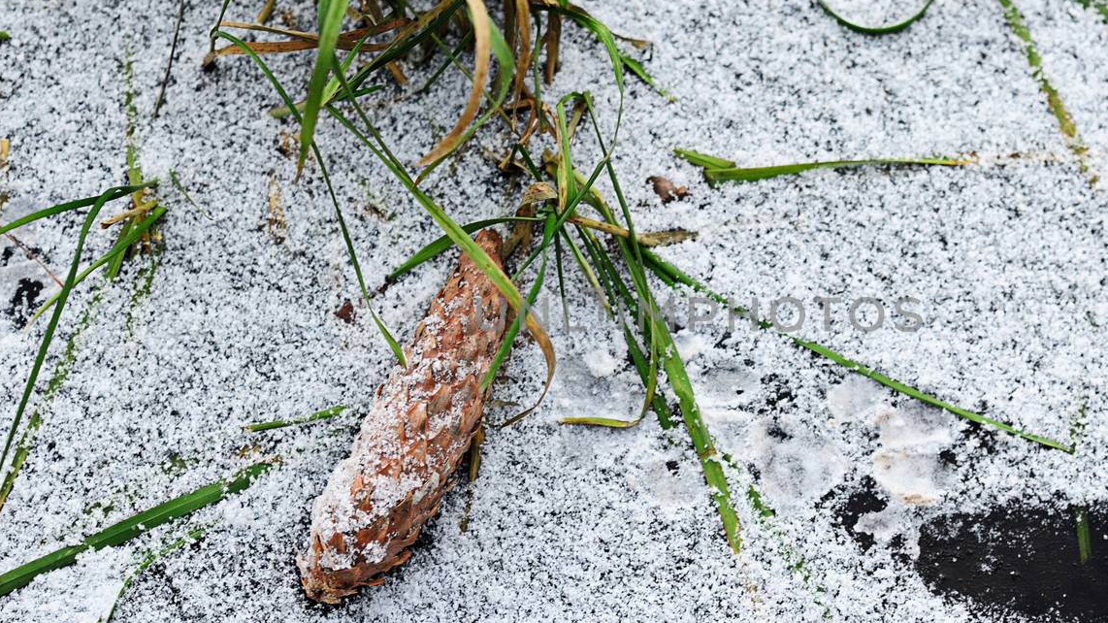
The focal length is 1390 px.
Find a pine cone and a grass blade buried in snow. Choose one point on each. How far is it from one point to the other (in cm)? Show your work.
Pine cone: pixel (408, 440), depth ≈ 40.9 cm
Grass blade buried in snow: pixel (848, 362), depth ≈ 43.6 cm
Gap across the image ≈ 13.4 cm
Depth gap = 43.6 - 40.9 = 2.7 cm
Total distance = √(gap across the image² + depth gap²) = √(13.4² + 2.7²) = 13.7 cm
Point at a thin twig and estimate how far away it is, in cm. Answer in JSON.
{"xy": [175, 37], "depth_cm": 45.8}
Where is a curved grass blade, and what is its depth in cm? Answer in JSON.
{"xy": [32, 374], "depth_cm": 41.5}
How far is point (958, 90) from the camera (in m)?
0.46
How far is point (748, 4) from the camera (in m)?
0.46
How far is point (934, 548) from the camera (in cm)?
42.9
